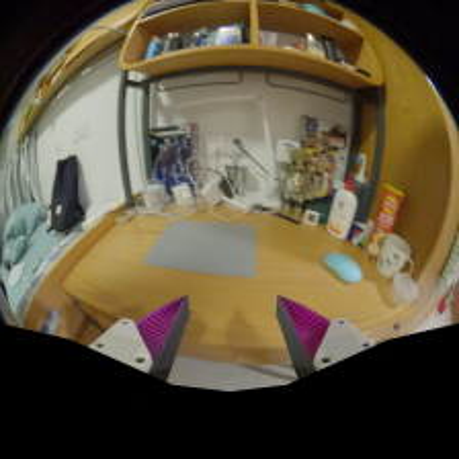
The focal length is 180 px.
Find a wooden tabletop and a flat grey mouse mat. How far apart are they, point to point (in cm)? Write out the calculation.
Wooden tabletop: pixel (144, 283), depth ≈ 32.9 cm
Flat grey mouse mat: pixel (205, 246), depth ≈ 44.5 cm
Offset across the image ≈ 13.5 cm
Depth offset = 44.5 - 32.9 = 11.6 cm
Total distance = sqrt(offset across the image^2 + depth offset^2) = sqrt(13.5^2 + 11.6^2) = 17.8 cm
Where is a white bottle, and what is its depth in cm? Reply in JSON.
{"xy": [343, 210], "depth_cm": 43.8}
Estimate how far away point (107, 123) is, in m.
0.63
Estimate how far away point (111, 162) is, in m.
0.75
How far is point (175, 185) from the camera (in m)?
0.69
